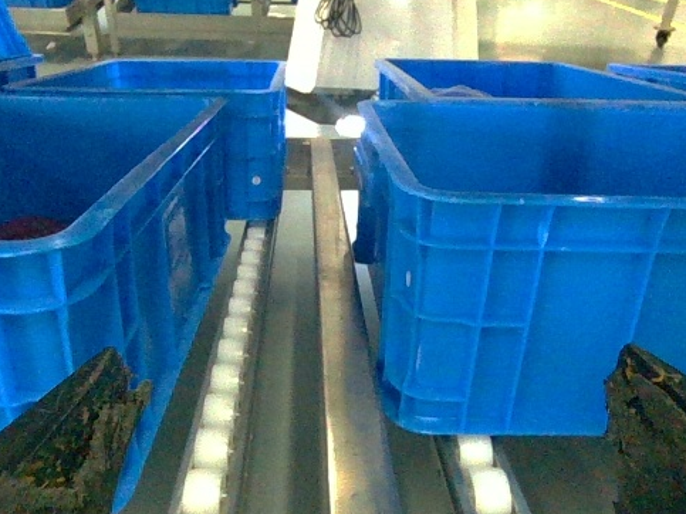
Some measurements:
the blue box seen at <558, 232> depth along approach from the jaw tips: 0.18 m.
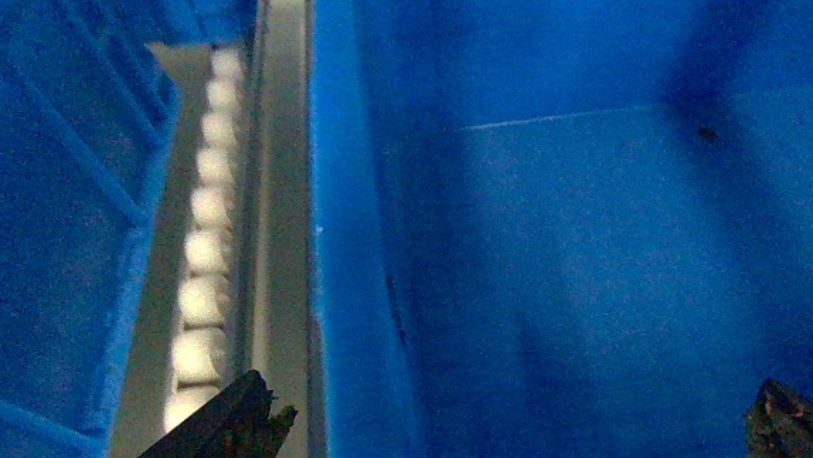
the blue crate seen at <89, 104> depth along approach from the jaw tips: 0.26 m.
